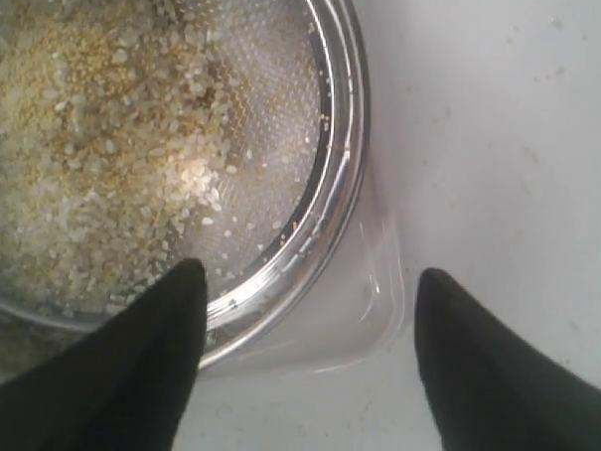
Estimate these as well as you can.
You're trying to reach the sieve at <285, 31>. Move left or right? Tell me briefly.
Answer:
Going by the photo, left.
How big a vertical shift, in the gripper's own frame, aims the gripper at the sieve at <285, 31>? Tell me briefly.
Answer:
6.3 cm up.
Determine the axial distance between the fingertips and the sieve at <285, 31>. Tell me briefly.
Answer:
Looks like 11.7 cm.
